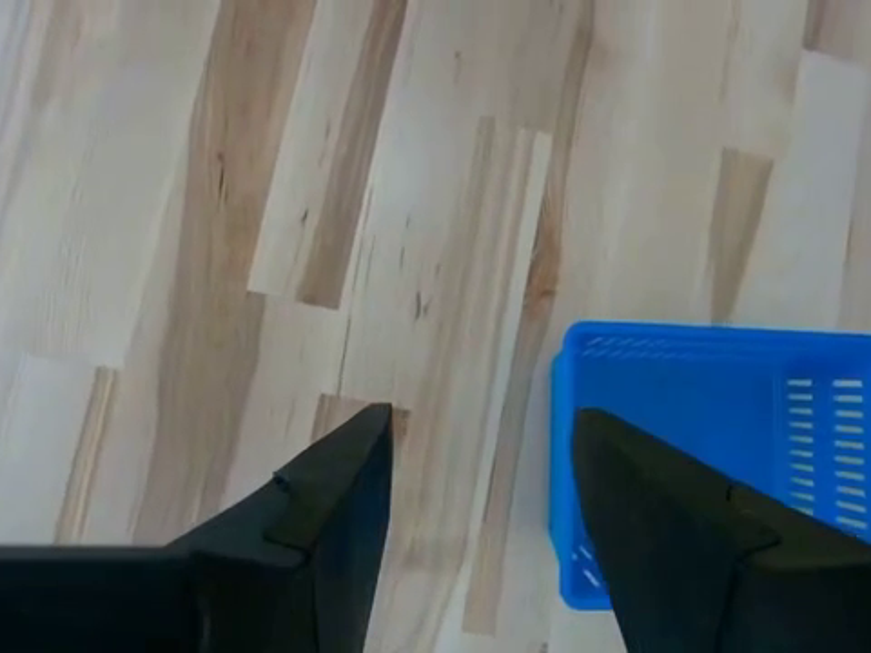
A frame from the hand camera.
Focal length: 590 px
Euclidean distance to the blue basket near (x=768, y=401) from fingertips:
10.1 in
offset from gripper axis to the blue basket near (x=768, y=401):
right 6.4 in, down 3.3 in
